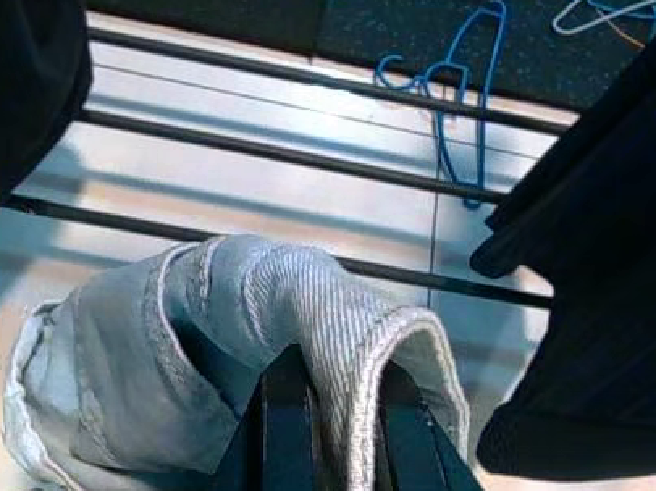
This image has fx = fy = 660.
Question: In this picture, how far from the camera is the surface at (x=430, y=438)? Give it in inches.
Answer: 3.2 inches

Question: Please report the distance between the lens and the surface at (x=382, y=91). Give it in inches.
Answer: 28.9 inches

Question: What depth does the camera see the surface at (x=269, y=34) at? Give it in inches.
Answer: 34.7 inches

